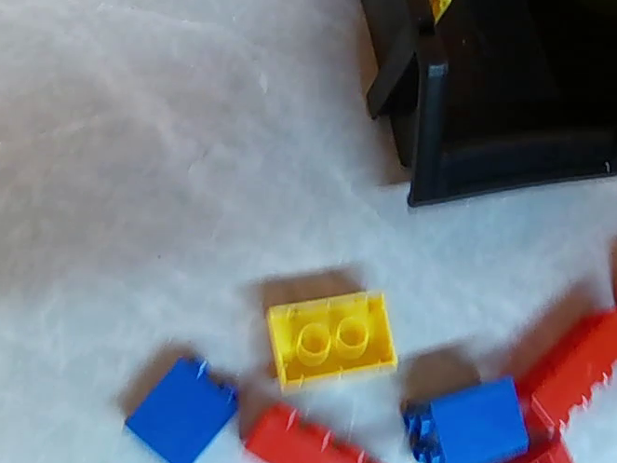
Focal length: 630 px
Would the claim that the black bin seen at [529, 84] is larger than the yellow lego seen at [330, 335] be incorrect for the real objects? No.
If a claw at its widest opening fit the black bin seen at [529, 84] with no room to spare, could it pick up the blue lego seen at [185, 412]? Yes.
Which side of the yellow lego seen at [330, 335] is the inner side, facing the blue lego seen at [185, 412], in the image, right or left? Left.
Which direction, right or left, in the image should the yellow lego seen at [330, 335] be carried to place it onto the blue lego seen at [185, 412]? Left.
